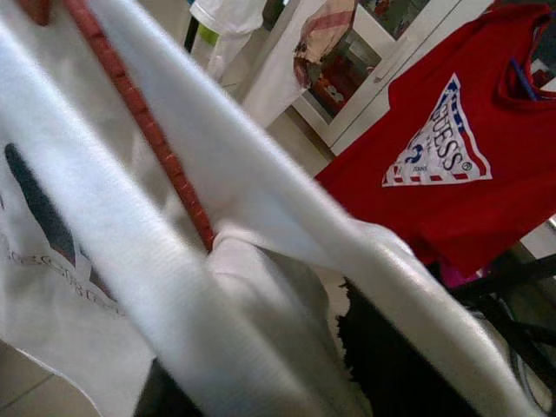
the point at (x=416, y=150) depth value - 673 millimeters
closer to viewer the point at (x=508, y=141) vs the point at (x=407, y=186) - the point at (x=508, y=141)
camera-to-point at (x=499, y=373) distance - 61 millimeters
